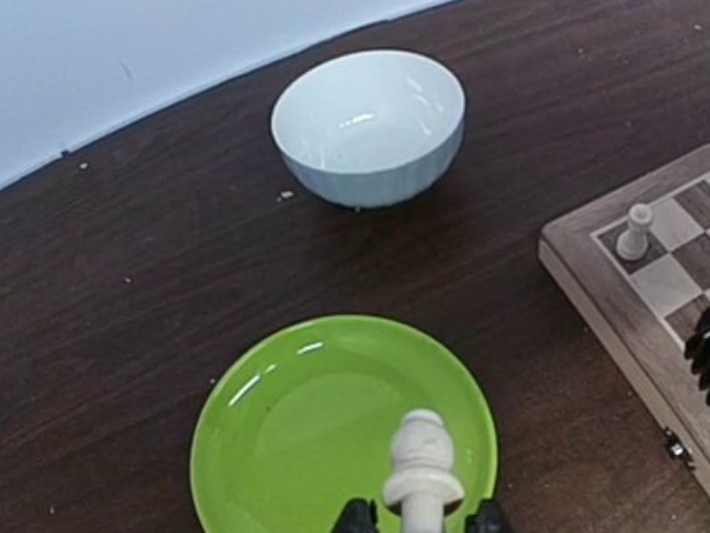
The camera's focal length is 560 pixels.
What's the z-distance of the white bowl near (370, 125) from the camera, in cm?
About 37.9cm.
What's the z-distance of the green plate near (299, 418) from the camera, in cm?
About 27.3cm.
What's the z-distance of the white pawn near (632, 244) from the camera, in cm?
About 28.5cm.
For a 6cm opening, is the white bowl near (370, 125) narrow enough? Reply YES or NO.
NO
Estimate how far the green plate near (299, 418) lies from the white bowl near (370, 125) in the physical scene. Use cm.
approx 20.1cm
